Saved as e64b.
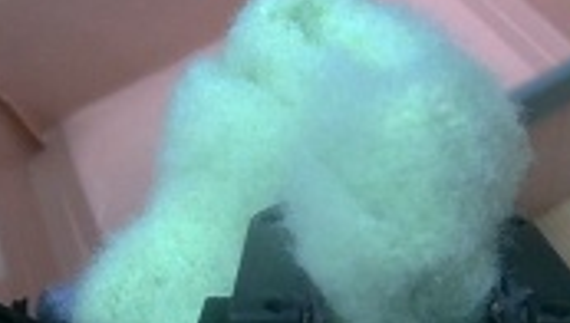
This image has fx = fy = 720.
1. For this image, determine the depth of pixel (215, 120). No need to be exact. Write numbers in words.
nine centimetres
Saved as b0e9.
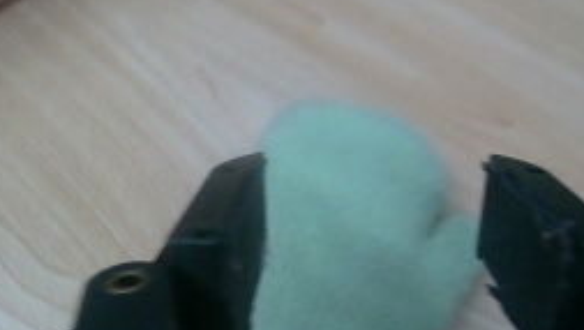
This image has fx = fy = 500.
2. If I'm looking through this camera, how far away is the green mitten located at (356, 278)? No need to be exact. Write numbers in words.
fifteen centimetres
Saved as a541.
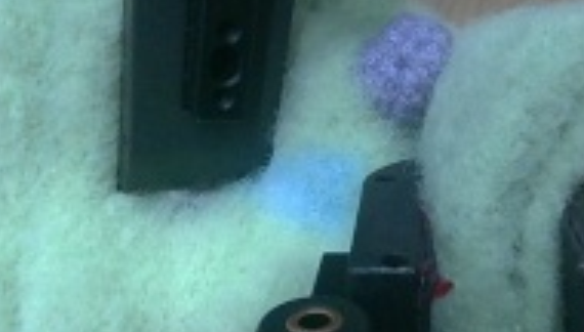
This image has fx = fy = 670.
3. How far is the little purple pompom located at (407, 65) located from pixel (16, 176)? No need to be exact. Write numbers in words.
five centimetres
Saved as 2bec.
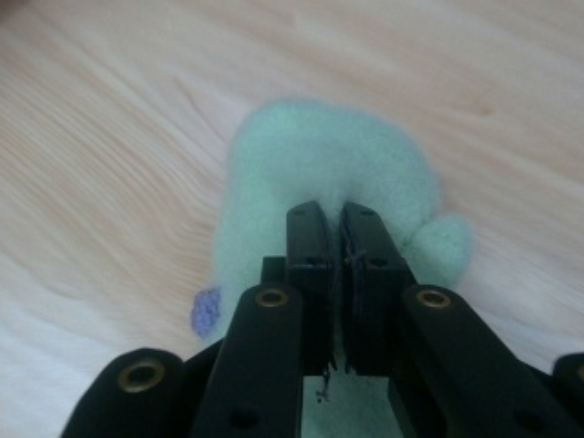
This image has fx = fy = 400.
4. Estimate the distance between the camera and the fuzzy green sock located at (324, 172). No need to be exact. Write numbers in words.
thirteen centimetres
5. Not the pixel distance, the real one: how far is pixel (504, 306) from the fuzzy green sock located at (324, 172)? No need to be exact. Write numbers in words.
eight centimetres
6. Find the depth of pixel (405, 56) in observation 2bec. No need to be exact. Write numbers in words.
eighteen centimetres
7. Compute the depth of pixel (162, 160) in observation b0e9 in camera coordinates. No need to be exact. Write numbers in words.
twenty centimetres
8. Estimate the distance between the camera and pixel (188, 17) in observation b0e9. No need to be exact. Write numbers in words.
twenty-five centimetres
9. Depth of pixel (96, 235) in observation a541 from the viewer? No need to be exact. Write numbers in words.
nine centimetres
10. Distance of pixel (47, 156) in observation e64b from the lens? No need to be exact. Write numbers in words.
thirty-six centimetres
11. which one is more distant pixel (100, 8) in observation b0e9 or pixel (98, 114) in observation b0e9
pixel (100, 8) in observation b0e9
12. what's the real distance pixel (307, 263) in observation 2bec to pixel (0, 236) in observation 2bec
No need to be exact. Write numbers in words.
fourteen centimetres
